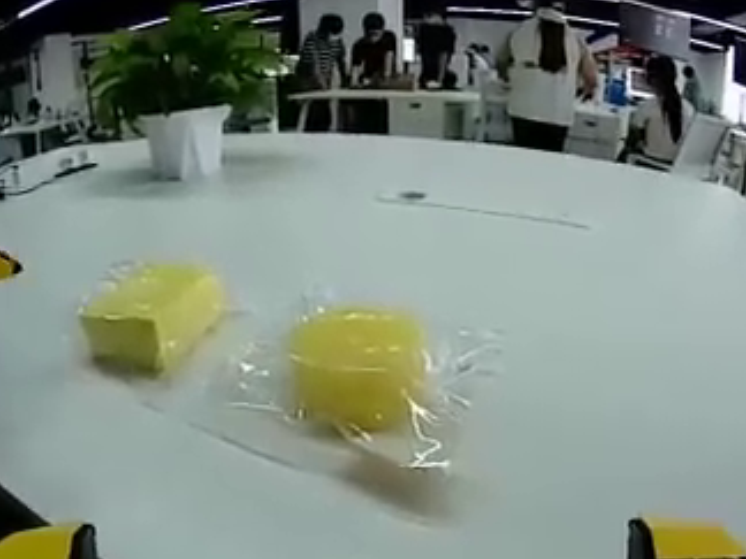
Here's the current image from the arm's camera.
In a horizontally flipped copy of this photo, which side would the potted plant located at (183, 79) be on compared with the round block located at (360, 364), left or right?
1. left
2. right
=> 2.
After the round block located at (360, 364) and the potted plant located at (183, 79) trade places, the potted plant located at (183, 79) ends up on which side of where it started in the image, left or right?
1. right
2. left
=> 1.
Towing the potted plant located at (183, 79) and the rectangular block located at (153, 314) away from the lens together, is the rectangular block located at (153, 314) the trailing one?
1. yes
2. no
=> 1.
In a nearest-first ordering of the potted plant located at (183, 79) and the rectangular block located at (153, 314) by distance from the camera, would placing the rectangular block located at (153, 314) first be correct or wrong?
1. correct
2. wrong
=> 1.
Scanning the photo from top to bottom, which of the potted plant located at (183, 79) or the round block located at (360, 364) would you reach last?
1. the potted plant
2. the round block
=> 2.
